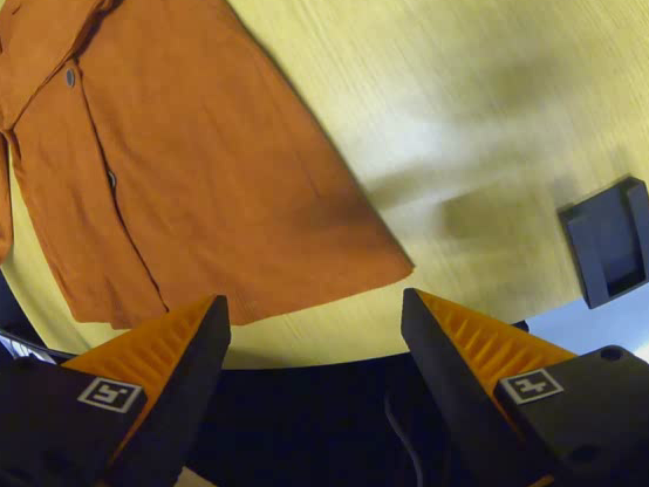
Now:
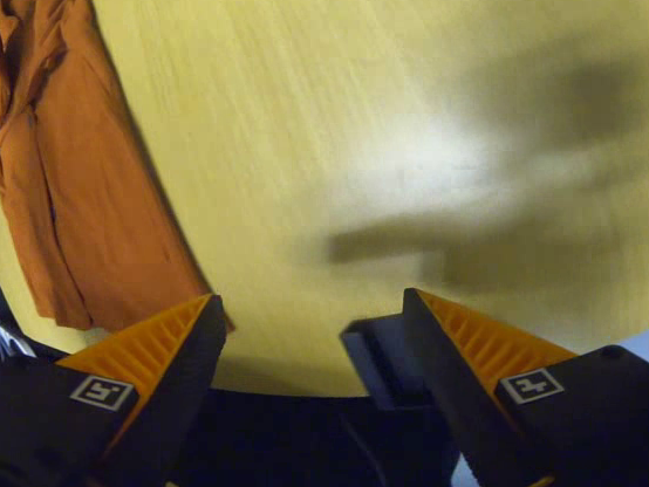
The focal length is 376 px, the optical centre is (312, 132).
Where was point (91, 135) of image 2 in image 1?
[187, 72]
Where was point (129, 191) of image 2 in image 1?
[259, 127]
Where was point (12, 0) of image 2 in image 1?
out of view
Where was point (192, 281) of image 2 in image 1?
[361, 221]
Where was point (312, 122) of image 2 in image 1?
[504, 27]
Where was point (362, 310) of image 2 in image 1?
[565, 206]
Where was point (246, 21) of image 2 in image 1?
out of view
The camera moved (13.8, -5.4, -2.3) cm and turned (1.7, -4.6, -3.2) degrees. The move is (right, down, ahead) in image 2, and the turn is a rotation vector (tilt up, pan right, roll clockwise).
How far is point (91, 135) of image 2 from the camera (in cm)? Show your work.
In image 1: (187, 72)
Lens distortion: too large to triangulate
Estimated depth ≈ 31.6 cm
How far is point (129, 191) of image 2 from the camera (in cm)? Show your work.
In image 1: (259, 127)
Lens distortion: too large to triangulate
Estimated depth ≈ 28.6 cm
